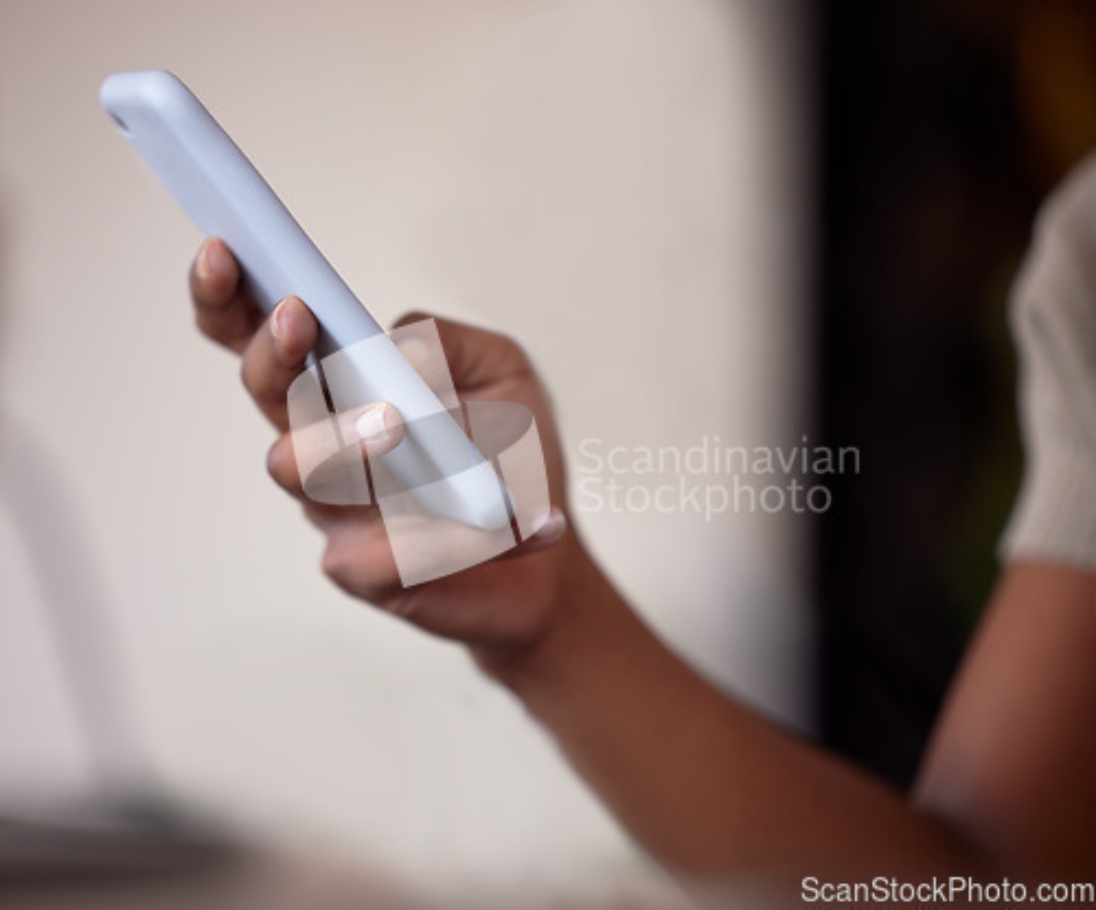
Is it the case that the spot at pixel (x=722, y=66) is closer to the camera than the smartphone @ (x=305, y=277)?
No.
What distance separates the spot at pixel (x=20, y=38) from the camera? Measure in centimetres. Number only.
40.0
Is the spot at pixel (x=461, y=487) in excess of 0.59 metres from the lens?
No.
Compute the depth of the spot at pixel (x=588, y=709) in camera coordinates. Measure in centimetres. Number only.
44.7
